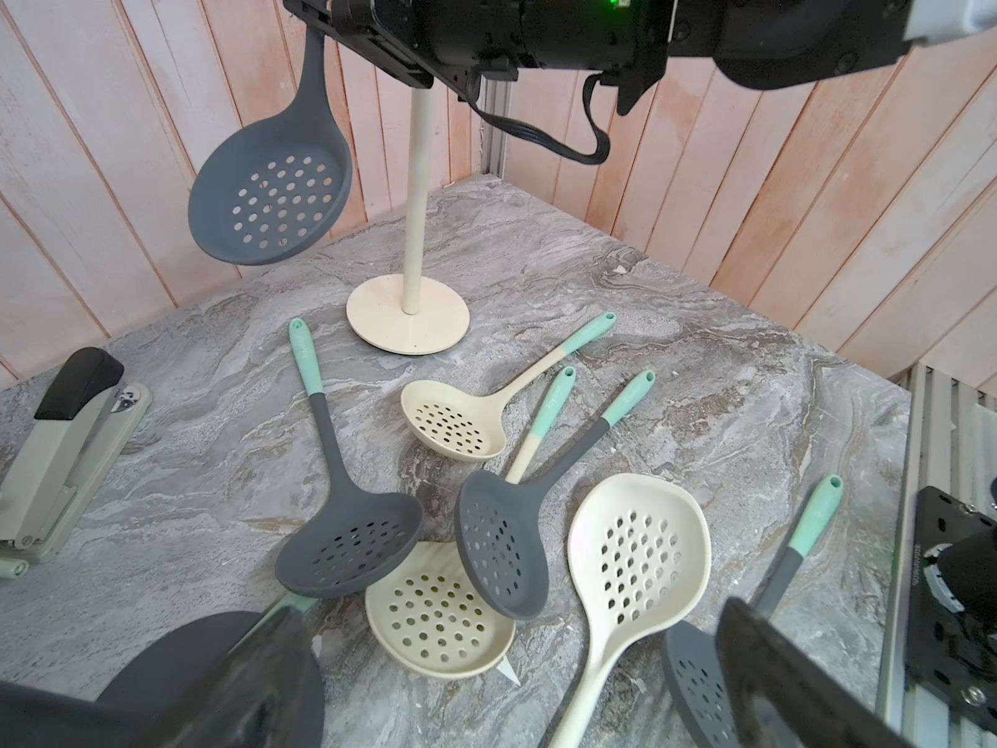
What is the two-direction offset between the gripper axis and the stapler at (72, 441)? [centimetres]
It's 33.2cm to the left and 9.1cm down in the gripper's frame.
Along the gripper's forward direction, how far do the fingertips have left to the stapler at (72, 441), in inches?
7.9in along the approach axis.
